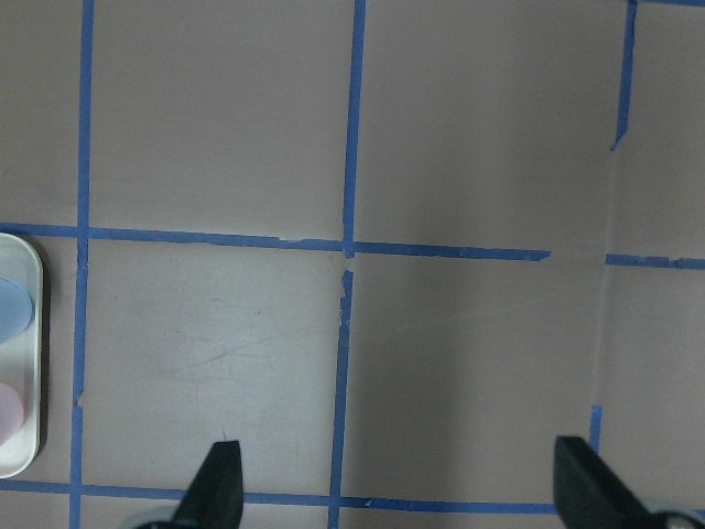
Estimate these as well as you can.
How far away from the fingertips is the blue cup at (15,302)? Answer in a sentence.
=> From the fingertips, the distance to the blue cup at (15,302) comes to 16.4 inches.
